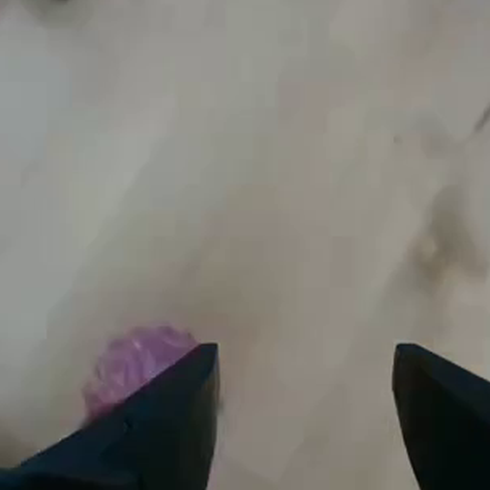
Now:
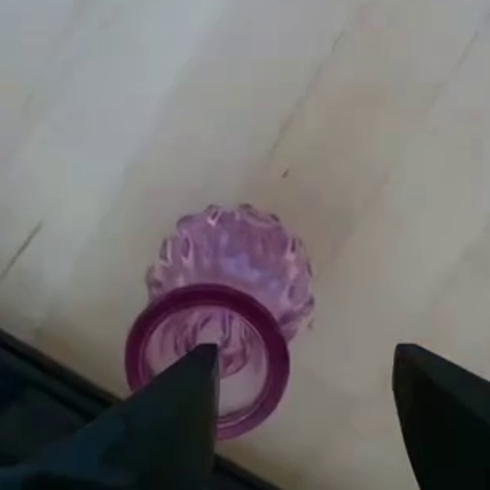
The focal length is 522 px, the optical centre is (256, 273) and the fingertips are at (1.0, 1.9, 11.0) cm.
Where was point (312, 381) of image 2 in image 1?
[236, 469]
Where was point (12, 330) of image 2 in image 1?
out of view
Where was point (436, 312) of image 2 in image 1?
[330, 402]
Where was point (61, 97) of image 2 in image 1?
[8, 243]
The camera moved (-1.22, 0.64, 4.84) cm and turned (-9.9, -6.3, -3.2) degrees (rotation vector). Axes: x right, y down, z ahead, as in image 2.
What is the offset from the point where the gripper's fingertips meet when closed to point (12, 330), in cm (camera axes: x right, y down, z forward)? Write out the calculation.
Same point in image 1: out of view, so can't triangulate
Depth by eye ≈ 23.7 cm
Right of the camera = (x - centre x) * depth / focal length = (12 - 256) * 23.7 / 522 = -11.1 cm
Down from the camera = (y - centre y) * depth / focal length = (330 - 273) * 23.7 / 522 = 2.6 cm
Offset = (right, down, depth) - fingertips = (-11.1, 2.6, 23.7) - (1.0, 1.9, 11.0) = (-12.1, 0.7, 12.7) cm
Is that point where the fingertips would close? no
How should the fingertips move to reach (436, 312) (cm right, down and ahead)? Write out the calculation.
Same point in image 1: (330, 402)
Lens distortion: small
Without the rotation = (330, 402) rotated by (9.9, 6.3, 3.2) degrees = (382, 316)
Parallax in x = 382 - 436 = -54 px
Pixels from centre = 382 - 256 = 126 px
Depth = (focal length * move right - pixels from centre * move ahead) / parallax = (522 * (-1.22) - 126 * 4.84) / (-54) = (-636.84 - 609.84) / (-54) = -1246.68 / (-54) = 23.1 cm
Right of the camera = (x - centre x) * depth / focal length = (436 - 256) * 23.1 / 522 = 8.0 cm
Down from the camera = (y - centre y) * depth / focal length = (312 - 273) * 23.1 / 522 = 1.7 cm
Offset = (right, down, depth) - fingertips = (8.0, 1.7, 23.1) - (1.0, 1.9, 11.0) = (7.0, -0.2, 12.1) cm
Is that point where the fingertips would close? no
